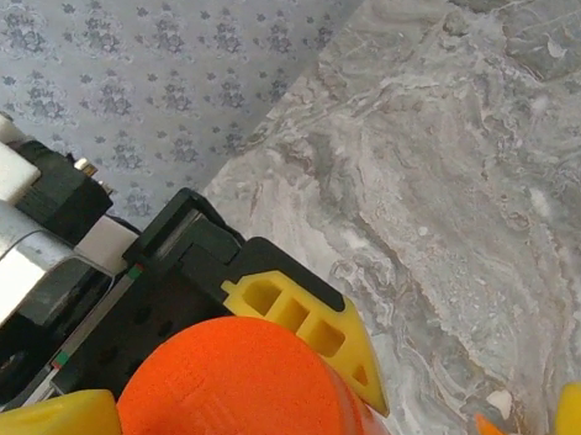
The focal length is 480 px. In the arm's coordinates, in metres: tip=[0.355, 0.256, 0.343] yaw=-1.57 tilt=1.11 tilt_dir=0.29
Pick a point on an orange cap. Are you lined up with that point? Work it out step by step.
Orange cap: pixel (238, 418)
Spot straight below the gripper: (337, 409)
Offset right in the picture ≈ -0.019 m
Offset up in the picture ≈ -0.001 m
Picture right, in the arm's axes = (cos(yaw), sin(yaw)) = (cos(-1.57), sin(-1.57)) = (0.001, -1.000)
Picture up, in the arm's axes = (-sin(yaw), cos(yaw)) = (1.000, 0.001)
Move = offset right × picture right + offset up × picture up = -0.019 × (0.001, -1.000) + (-0.001) × (1.000, 0.001) = (-0.001, 0.019) m
New position = tip + move = (0.355, 0.256) + (-0.001, 0.019) = (0.354, 0.275) m
Distance to move = √((-0.001)² + 0.019²) = 0.019 m
Lined up (within 0.02 m)? 0.019 < 0.02, so yes
